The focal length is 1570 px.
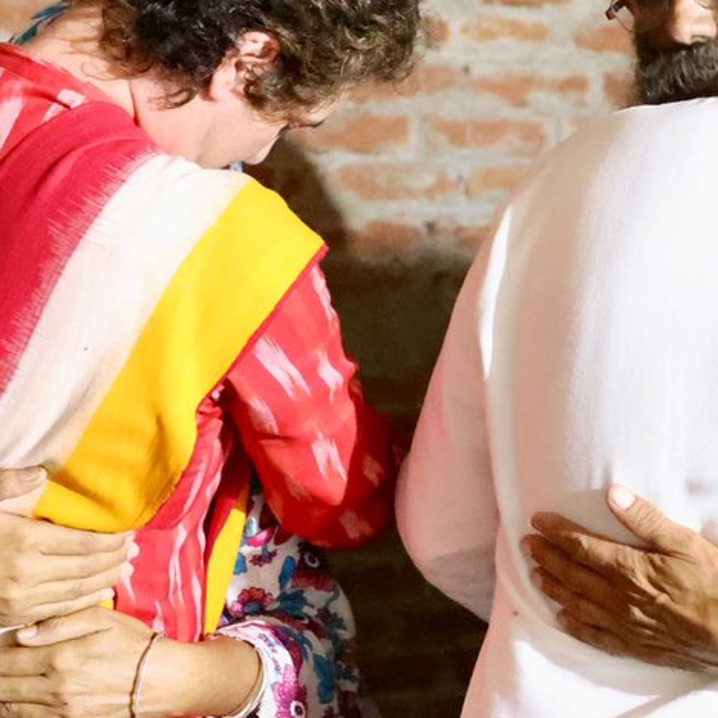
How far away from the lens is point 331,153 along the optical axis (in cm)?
263

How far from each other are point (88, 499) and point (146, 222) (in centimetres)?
26

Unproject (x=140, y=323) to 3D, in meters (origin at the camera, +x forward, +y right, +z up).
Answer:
(1.39, -0.19, 0.03)

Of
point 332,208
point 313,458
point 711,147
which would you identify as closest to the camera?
point 711,147

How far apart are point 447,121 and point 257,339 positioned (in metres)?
1.34

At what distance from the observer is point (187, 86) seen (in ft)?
5.12

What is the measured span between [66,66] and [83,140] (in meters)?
0.14

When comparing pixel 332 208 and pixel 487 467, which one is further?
pixel 332 208

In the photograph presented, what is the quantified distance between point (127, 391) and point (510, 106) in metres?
1.50

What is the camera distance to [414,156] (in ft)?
8.81

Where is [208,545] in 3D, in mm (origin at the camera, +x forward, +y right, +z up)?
(1620, -153, -192)

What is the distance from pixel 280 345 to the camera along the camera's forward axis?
4.78ft

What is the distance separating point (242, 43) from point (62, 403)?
404 mm

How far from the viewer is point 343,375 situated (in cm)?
152

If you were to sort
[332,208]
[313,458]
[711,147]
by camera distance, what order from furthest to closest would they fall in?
[332,208] → [313,458] → [711,147]

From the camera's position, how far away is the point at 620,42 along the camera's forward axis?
278 centimetres

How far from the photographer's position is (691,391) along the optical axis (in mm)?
1252

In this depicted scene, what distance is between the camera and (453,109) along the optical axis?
2702 millimetres

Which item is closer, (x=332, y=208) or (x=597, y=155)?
(x=597, y=155)

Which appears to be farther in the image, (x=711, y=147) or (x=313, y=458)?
(x=313, y=458)

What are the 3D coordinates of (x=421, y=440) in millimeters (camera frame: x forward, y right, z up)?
(1503, 60, -78)

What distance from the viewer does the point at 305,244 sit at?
1.46m

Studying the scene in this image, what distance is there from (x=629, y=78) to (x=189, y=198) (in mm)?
1556
